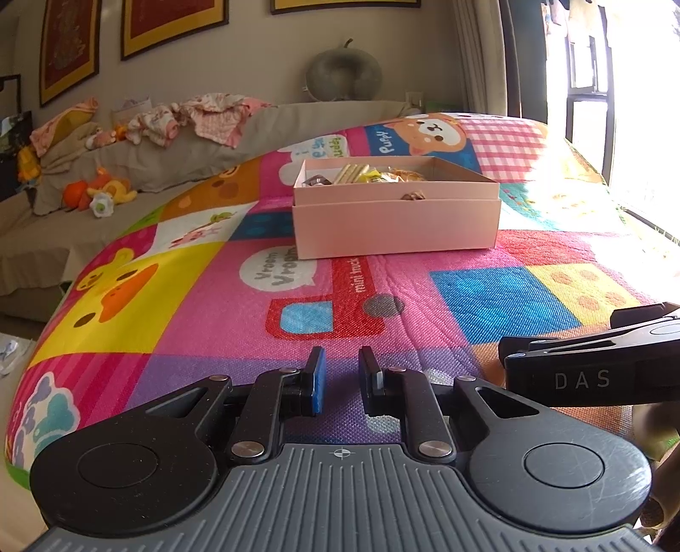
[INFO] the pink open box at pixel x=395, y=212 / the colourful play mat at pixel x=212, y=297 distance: 166 mm.
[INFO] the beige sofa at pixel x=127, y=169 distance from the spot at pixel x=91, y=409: 1524 mm.
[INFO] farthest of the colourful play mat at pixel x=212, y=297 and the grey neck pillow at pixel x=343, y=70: The grey neck pillow.
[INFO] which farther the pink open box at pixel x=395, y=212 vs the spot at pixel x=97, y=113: The spot at pixel x=97, y=113.
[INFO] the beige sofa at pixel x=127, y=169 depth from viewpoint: 1202 mm.
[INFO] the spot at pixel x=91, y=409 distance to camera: 126 mm.
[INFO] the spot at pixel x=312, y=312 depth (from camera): 212 mm.
